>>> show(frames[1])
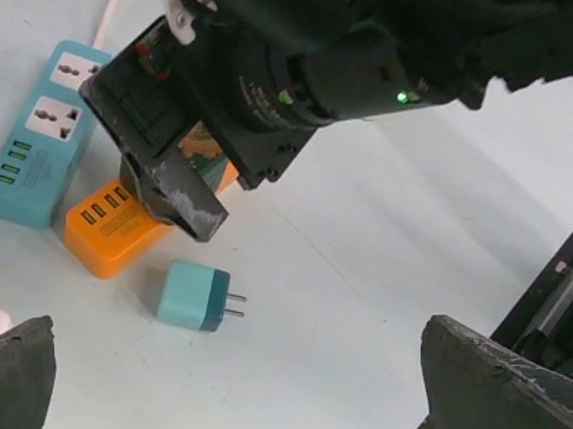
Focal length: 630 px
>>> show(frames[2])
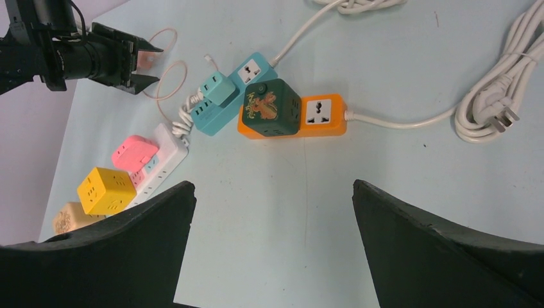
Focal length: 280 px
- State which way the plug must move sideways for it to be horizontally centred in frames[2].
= left
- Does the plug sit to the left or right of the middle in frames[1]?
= left
